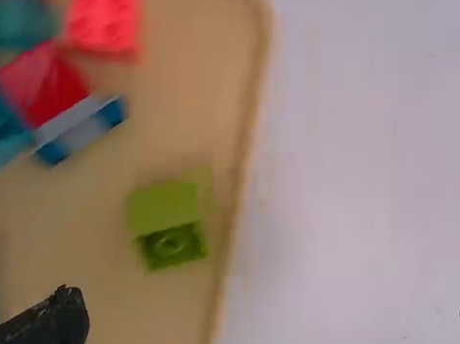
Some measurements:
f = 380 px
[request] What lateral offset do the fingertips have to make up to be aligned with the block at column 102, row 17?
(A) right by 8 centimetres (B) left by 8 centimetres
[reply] B
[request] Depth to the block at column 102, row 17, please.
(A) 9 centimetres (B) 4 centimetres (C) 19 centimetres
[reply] C
